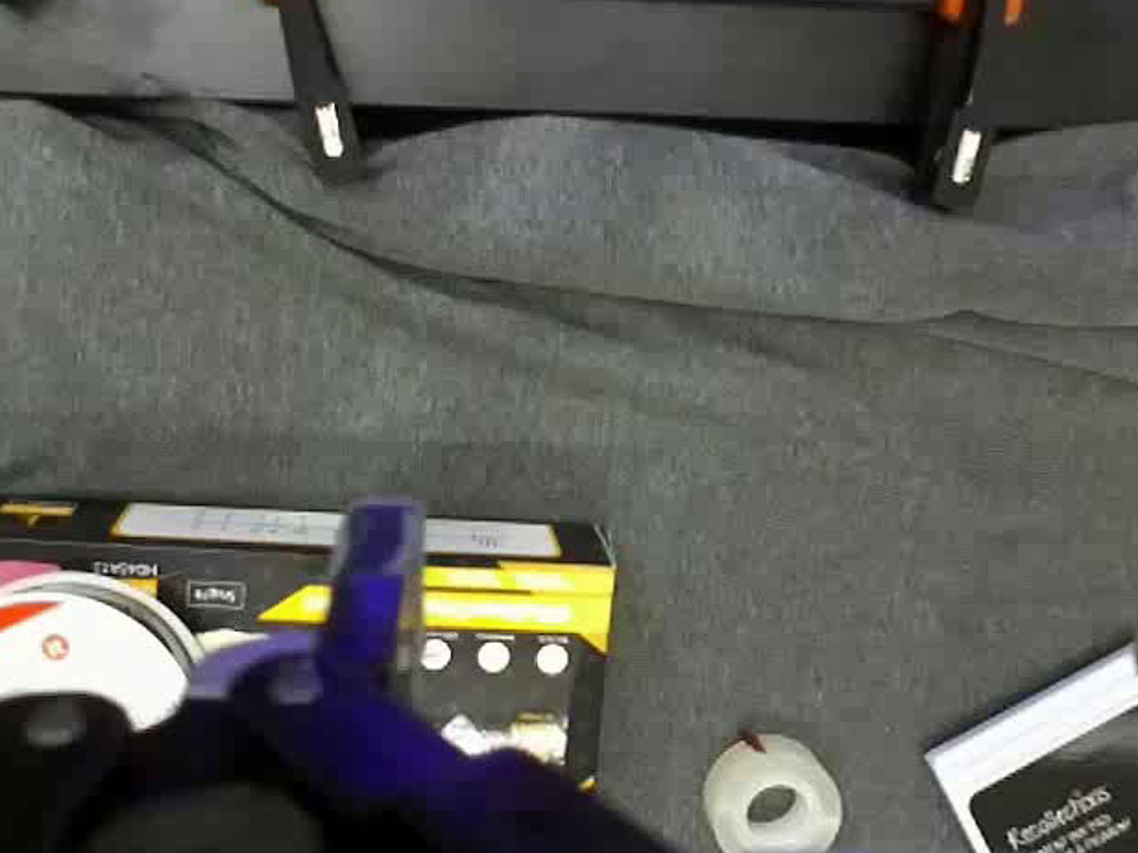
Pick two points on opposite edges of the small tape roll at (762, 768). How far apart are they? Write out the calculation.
Physical span ~ 5.5 cm
Edge pixels: (704, 805), (835, 788)
Span in pixels = sqrt((835 - 704)**2 + (805 - 788)**2) = 132 px
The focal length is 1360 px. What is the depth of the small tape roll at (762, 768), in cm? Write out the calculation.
Depth = focal length * physical span / span in pixels = 1360 * 5.5 / 132 = 56.7 cm
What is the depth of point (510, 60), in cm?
50.3
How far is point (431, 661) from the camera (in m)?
0.49
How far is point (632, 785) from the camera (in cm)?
57.1
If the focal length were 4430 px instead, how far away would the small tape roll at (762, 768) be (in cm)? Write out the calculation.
Depth = focal length * physical span / span in pixels = 4430 * 5.5 / 132 = 184.6 cm
